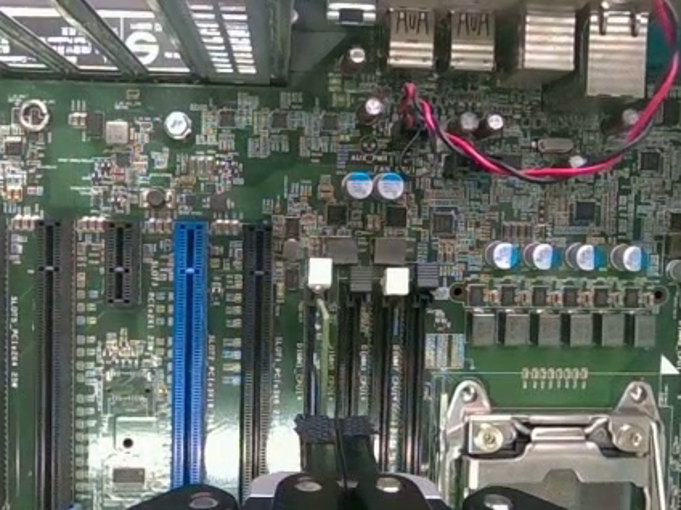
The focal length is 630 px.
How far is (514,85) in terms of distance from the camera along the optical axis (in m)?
0.197

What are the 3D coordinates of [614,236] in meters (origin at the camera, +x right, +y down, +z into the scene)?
(0.088, -0.006, 0.208)

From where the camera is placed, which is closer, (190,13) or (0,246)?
(190,13)

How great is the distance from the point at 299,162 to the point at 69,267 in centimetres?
7.7

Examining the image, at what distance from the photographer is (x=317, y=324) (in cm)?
19.8

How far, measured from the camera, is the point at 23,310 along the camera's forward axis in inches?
7.47

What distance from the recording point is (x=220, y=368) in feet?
0.647

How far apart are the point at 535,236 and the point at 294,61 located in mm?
94

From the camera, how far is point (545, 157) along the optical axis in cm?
20.4

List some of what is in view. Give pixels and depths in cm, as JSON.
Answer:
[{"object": "processor socket", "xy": [551, 446], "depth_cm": 20.3}]

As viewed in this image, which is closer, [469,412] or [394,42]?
[394,42]

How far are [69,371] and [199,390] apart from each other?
0.041 meters

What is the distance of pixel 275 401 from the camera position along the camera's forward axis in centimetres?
19.9

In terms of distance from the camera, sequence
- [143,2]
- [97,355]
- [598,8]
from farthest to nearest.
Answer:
1. [97,355]
2. [598,8]
3. [143,2]

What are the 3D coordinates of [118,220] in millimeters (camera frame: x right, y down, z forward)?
(-66, -10, 184)

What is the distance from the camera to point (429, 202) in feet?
0.659

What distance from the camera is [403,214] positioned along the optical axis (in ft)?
0.657

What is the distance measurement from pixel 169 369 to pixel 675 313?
6.46 inches
